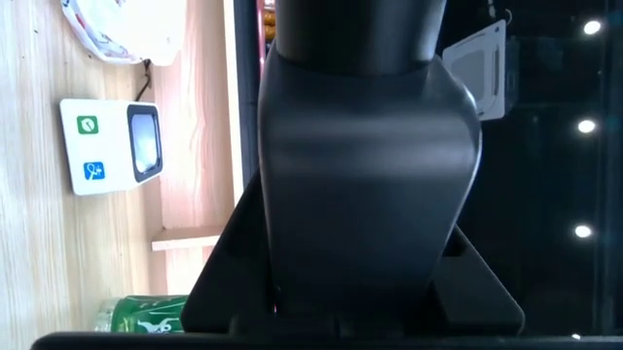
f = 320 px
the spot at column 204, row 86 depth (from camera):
0.72 metres
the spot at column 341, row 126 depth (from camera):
0.05 metres
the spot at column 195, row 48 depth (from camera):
0.71 metres
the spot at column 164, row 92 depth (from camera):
0.70 metres
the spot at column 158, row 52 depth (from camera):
0.50 metres
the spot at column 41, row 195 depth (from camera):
0.28 metres
